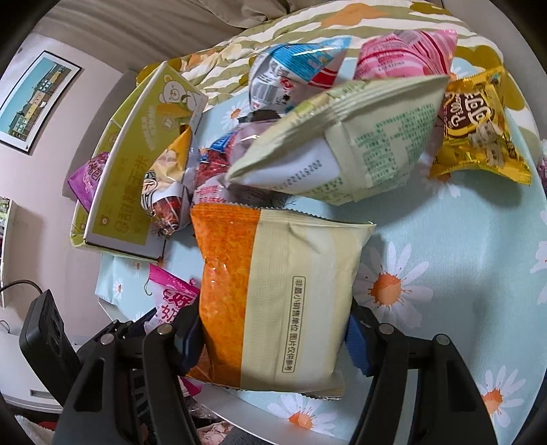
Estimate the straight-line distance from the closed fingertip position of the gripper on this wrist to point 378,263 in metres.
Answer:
0.075

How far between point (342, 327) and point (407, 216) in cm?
9.8

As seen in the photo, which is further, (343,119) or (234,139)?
(234,139)

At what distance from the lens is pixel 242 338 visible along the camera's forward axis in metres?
0.078

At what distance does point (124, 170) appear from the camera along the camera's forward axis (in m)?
0.202

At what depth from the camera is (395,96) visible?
69mm

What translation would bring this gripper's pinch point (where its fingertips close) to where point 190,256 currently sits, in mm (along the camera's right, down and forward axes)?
(-102, -10, 108)

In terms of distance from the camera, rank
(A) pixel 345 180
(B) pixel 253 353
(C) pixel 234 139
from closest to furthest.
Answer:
(B) pixel 253 353 → (A) pixel 345 180 → (C) pixel 234 139

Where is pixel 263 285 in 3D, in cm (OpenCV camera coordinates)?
(-0.5, 2.1, 8.3)

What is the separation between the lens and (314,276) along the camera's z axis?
3.36 inches

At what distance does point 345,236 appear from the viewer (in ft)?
0.301

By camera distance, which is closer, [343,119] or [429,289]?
[343,119]

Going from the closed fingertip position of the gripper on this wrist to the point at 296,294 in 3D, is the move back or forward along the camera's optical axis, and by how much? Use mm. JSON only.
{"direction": "back", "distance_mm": 46}

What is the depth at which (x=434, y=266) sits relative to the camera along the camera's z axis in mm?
112

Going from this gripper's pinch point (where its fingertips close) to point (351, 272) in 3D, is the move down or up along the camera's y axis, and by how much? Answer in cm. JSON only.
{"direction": "up", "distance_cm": 2.0}

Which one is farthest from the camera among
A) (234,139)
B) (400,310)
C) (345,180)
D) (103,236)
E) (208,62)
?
(208,62)

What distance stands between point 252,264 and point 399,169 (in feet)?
0.297

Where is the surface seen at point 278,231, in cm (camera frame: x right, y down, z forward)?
(0.2, -0.1, 9.1)

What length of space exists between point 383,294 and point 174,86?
38.3cm

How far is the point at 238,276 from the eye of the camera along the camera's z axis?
0.278ft

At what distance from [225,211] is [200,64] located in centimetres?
117.4

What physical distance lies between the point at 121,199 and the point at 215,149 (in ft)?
0.501

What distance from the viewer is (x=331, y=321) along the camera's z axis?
0.082 m

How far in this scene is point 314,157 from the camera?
9.1 cm

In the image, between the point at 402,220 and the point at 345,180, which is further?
the point at 402,220

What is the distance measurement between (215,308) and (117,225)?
8.27 inches

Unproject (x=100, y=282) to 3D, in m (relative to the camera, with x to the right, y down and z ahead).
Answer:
(-0.405, 0.112, 0.354)
